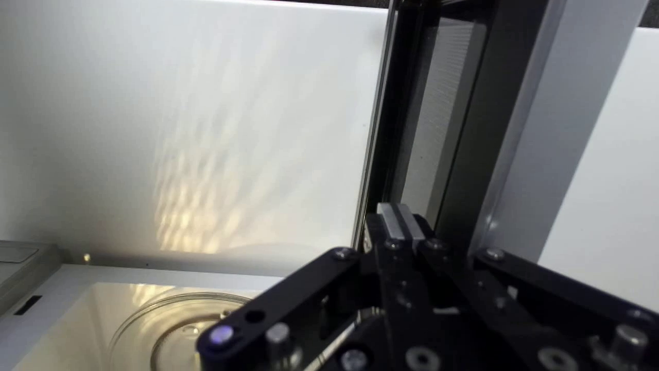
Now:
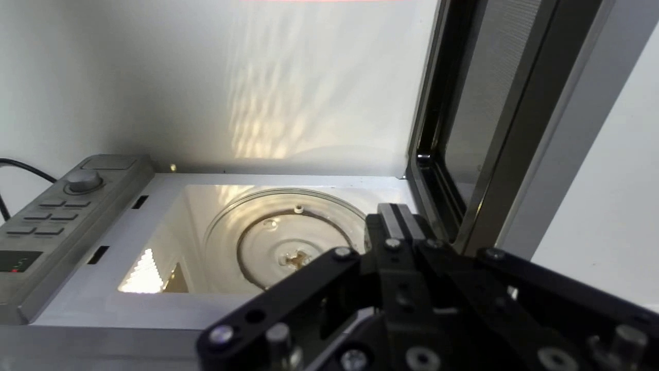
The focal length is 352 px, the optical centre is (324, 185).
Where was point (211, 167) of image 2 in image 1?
[131, 259]
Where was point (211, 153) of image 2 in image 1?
[132, 244]
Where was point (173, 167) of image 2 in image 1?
[86, 256]
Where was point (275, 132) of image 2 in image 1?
[206, 225]
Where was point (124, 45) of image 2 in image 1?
[40, 125]
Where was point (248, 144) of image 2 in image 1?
[175, 236]
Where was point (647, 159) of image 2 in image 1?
[601, 275]
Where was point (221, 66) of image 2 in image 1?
[148, 154]
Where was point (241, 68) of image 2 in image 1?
[171, 158]
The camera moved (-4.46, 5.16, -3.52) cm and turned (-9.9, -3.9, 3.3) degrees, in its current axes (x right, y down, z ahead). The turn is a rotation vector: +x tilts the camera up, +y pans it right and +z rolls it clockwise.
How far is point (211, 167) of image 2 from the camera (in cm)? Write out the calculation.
In image 1: (131, 259)
Lens distortion: small
Without the rotation = (131, 259) rotated by (9.9, 3.9, -3.3) degrees = (168, 205)
Parallax in x = 168 - 211 = -43 px
Pixels from centre = 168 - 324 = -156 px
Depth = (focal length * move right - pixels from centre * move ahead) / parallax = (352 * (-4.46) - (-156) * (-3.52)) / (-43) = (-1569.92 - 549.12) / (-43) = -2119.04 / (-43) = 49.3 cm
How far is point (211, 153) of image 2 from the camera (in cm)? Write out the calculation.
In image 1: (132, 244)
Lens distortion: small
Without the rotation = (132, 244) rotated by (9.9, 3.9, -3.3) degrees = (167, 191)
Parallax in x = 167 - 211 = -44 px
Pixels from centre = 167 - 324 = -157 px
Depth = (focal length * move right - pixels from centre * move ahead) / parallax = (352 * (-4.46) - (-157) * (-3.52)) / (-44) = (-1569.92 - 552.64) / (-44) = -2122.56 / (-44) = 48.2 cm
